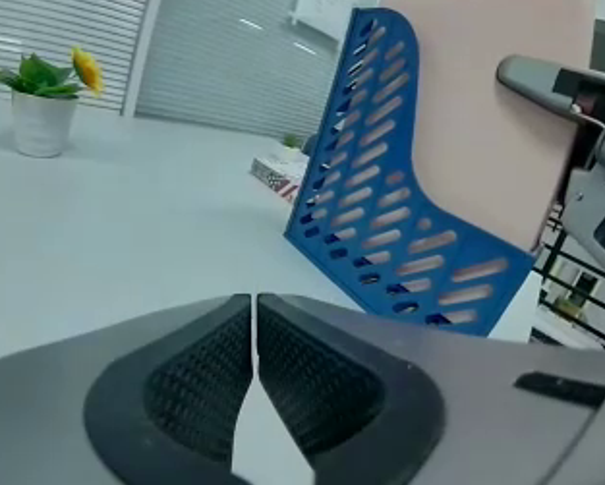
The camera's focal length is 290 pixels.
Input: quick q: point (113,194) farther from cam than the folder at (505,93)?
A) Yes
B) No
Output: A) Yes
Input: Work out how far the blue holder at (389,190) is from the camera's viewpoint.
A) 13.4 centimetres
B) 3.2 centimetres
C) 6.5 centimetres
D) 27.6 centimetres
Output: D) 27.6 centimetres
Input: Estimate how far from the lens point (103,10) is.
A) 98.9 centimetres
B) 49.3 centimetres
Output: B) 49.3 centimetres
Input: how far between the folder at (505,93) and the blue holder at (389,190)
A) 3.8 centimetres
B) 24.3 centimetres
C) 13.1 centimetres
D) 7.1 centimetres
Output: C) 13.1 centimetres
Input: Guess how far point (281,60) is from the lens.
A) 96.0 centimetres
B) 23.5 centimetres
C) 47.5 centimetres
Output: A) 96.0 centimetres
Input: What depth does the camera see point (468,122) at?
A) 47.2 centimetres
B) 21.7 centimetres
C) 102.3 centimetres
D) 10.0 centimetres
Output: B) 21.7 centimetres
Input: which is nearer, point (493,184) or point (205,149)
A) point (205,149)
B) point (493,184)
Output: B) point (493,184)
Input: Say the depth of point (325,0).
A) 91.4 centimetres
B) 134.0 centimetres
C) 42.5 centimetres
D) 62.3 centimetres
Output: A) 91.4 centimetres
